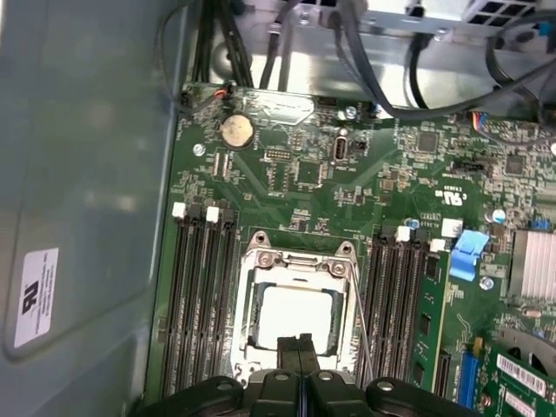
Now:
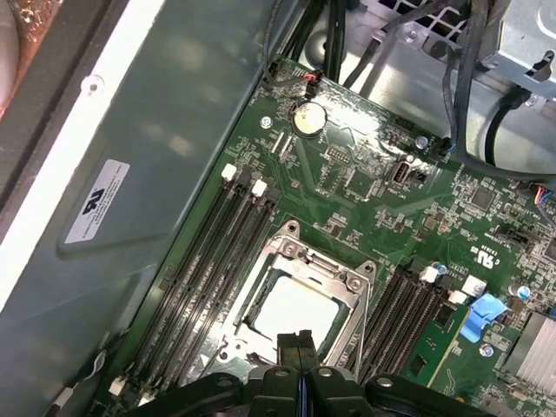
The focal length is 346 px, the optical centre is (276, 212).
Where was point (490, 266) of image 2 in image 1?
[459, 203]
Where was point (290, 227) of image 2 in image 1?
[259, 238]
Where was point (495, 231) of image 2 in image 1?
[452, 168]
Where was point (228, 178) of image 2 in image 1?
[181, 216]
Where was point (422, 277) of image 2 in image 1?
[397, 239]
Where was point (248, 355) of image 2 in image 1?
hidden
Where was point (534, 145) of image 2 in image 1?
[458, 74]
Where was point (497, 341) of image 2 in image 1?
[493, 271]
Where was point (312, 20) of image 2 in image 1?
[208, 37]
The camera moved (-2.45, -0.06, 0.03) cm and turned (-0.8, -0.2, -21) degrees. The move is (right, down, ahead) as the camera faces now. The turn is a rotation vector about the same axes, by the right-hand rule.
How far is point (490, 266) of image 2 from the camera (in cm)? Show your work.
Same point in image 1: (459, 203)
Lens distortion: small
With the camera's turn undone = (459, 203) rotated by (0.8, 0.2, 21) degrees = (452, 265)
Parallax in x = 452 - 490 = -38 px
Pixels from centre = 452 - 276 = 176 px
Depth = (focal length * move right - pixels from centre * move ahead) / parallax = (346 * (-2.45) - 176 * 0.03) / (-38) = (-847.7 - 5.28) / (-38) = -852.98 / (-38) = 22.4 cm
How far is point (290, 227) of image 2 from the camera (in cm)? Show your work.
Same point in image 1: (259, 238)
Lens distortion: small
With the camera's turn undone = (259, 238) rotated by (0.8, 0.2, 21) degrees = (253, 226)
Parallax in x = 253 - 290 = -37 px
Pixels from centre = 253 - 276 = -23 px
Depth = (focal length * move right - pixels from centre * move ahead) / parallax = (346 * (-2.45) - (-23) * 0.03) / (-37) = (-847.7 - (-0.69)) / (-37) = -847.01 / (-37) = 22.9 cm
